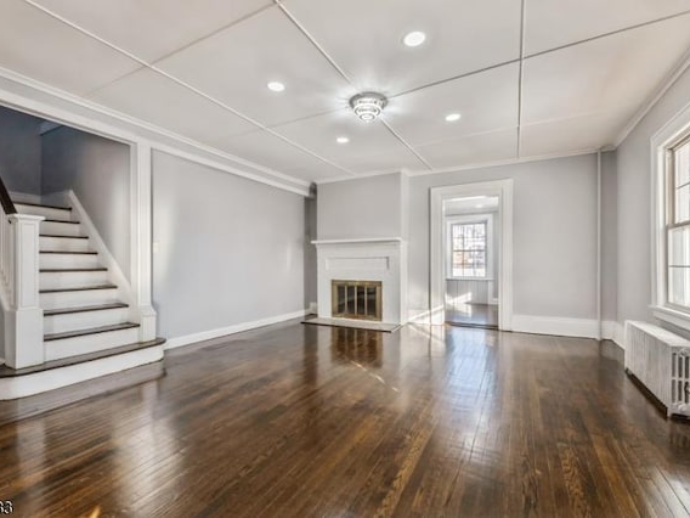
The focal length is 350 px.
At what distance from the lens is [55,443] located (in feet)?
6.73

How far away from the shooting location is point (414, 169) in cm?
581

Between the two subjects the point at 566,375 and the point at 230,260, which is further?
the point at 230,260

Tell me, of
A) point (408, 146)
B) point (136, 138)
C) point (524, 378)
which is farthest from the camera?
point (408, 146)

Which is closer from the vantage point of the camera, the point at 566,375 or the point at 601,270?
the point at 566,375

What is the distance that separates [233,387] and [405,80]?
302 cm

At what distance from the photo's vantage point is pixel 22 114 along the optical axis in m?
5.15

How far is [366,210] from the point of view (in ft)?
20.1

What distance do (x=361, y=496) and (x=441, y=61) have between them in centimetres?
290

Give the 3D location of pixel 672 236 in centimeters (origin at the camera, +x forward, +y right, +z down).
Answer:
(324, 297, -20)

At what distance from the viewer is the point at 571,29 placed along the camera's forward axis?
233 centimetres

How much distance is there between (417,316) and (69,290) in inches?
193

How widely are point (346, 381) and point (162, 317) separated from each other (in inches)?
100

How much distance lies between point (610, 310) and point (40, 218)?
21.8 ft

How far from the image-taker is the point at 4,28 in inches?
85.7

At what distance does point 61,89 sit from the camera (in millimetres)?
2959

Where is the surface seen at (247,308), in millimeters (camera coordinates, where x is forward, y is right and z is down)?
(5483, -1570, 787)

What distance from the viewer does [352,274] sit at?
6.19 meters

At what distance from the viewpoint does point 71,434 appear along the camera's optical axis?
2.16 metres

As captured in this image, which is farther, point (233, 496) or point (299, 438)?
point (299, 438)

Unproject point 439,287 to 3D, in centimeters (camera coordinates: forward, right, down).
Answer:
(589, 158, 48)

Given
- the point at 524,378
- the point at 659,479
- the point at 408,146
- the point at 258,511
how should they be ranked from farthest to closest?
the point at 408,146, the point at 524,378, the point at 659,479, the point at 258,511

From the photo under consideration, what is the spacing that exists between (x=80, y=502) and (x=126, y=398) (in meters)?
1.31
